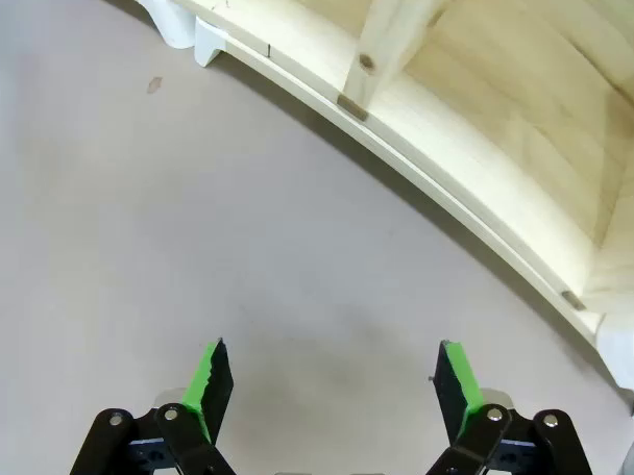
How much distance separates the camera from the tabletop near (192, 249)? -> 250 millimeters
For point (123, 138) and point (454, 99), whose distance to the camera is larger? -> point (123, 138)
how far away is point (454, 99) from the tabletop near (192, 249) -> 198 millimeters
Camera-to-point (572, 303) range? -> 212 millimeters
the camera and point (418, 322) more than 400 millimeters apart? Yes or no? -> no
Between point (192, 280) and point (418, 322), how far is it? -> 161 millimeters
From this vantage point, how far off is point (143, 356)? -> 232 millimeters
